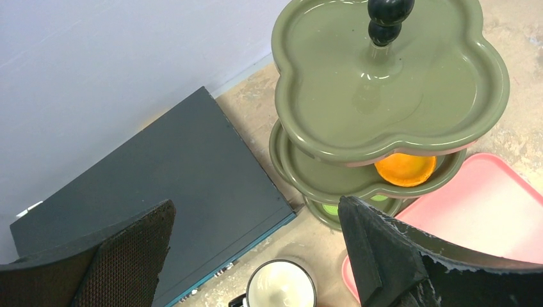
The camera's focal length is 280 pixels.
When pixel columns are numbered from the right, which object has the smaller column index, the white mug near (282, 287) or the shiny black knob near (389, 12)? The shiny black knob.
The shiny black knob near (389, 12) gets reached by a sideways scan starting at the image centre if the scan goes which way, right or left? Right.
If pixels are streamed from the bottom row upward, does the shiny black knob near (389, 12) arrive after the white mug near (282, 287)? Yes.
By the rule that equal-sized things look smaller with distance, which of two equal-sized objects at these positions would seem largest, the shiny black knob near (389, 12) or the white mug near (282, 287)? The shiny black knob.
